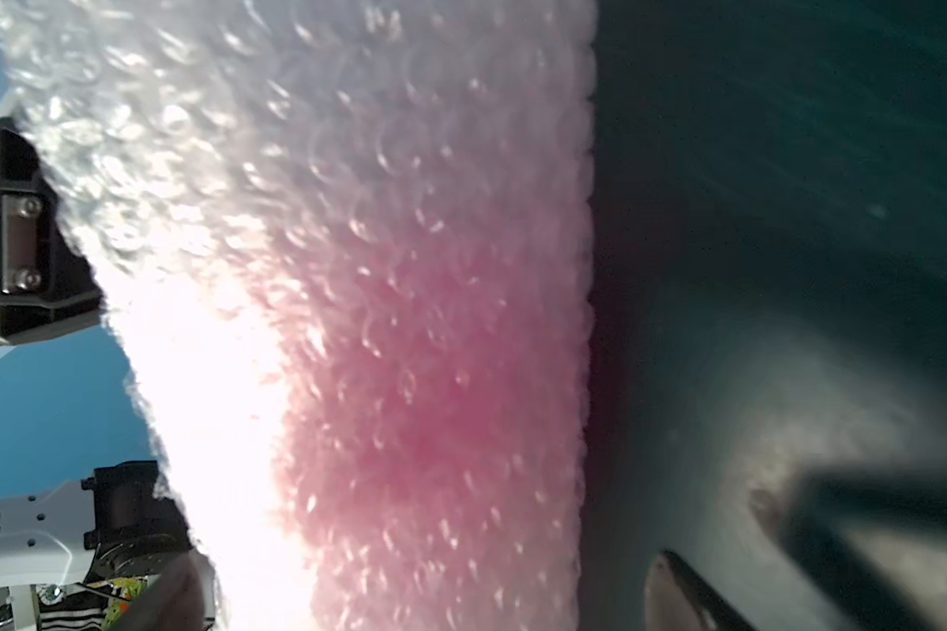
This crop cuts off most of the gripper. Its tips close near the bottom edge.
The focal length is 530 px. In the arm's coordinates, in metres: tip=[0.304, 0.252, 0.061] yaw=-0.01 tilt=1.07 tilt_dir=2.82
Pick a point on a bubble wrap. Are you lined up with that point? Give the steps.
Bubble wrap: pixel (297, 32)
Going straight down, the gripper lands at: (633, 521)
Offset right in the picture ≈ -0.003 m
Offset up in the picture ≈ 0.087 m
Picture right, in the arm's axes = (cos(yaw), sin(yaw)) = (cos(-0.01), sin(-0.01)) = (1.000, -0.010)
Picture up, in the arm's axes = (-sin(yaw), cos(yaw)) = (0.010, 1.000)
Move = offset right × picture right + offset up × picture up = -0.003 × (1.000, -0.010) + 0.087 × (0.010, 1.000) = (-0.002, 0.087) m
Target = tip + move = (0.304, 0.252) + (-0.002, 0.087) = (0.302, 0.339) m
Length of the move = √((-0.002)² + 0.087²) = 0.087 m
Lined up (within 0.02 m)? 0.087 ≥ 0.02, so no
